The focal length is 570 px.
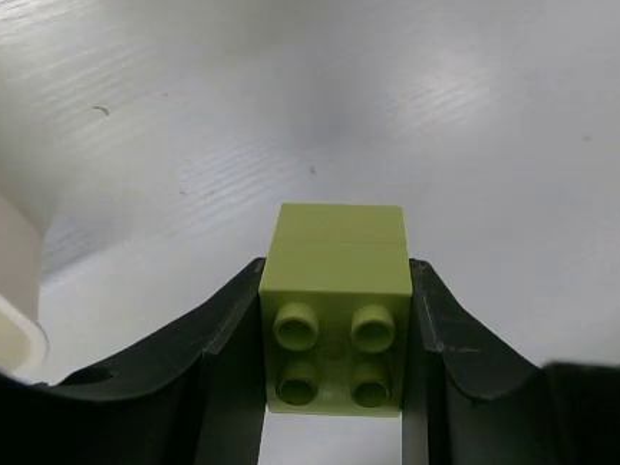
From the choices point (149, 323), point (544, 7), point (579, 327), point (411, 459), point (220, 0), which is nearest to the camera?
point (411, 459)

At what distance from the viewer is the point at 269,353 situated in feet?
0.414

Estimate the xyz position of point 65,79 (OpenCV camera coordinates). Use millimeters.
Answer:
(-87, -54, 203)

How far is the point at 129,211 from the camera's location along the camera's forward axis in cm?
23.6

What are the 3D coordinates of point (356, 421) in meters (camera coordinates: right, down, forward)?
(0.029, 0.114, 0.344)

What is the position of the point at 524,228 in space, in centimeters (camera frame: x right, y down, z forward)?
(11.6, -0.2, 29.7)

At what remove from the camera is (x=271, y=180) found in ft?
0.802

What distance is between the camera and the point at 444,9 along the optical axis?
22.2cm

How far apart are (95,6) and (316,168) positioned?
0.105 metres

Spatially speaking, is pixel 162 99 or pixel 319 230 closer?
pixel 319 230

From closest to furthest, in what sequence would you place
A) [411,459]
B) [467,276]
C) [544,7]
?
[411,459], [544,7], [467,276]

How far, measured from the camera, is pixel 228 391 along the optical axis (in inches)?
3.87

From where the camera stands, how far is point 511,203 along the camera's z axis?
28.5cm

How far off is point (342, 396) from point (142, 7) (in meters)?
0.149

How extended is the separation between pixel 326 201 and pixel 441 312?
15.8 cm

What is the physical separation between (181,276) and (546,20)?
19.7 cm

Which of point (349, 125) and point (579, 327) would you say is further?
point (579, 327)

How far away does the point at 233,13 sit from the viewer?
0.205 meters

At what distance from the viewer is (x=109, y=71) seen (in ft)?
0.674

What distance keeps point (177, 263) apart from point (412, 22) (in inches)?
5.66

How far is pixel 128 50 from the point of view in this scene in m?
0.203

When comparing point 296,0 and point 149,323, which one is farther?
point 149,323

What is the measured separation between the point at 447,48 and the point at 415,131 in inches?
1.51
